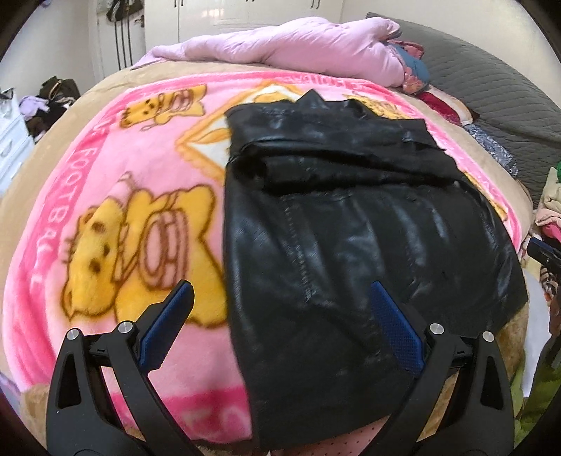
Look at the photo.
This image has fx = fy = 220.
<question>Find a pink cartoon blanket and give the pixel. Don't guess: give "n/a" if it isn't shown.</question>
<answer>116,196</answer>
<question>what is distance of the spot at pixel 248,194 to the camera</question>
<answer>22.0 cm.</answer>
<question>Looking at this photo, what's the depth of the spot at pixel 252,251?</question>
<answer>17.9 cm.</answer>
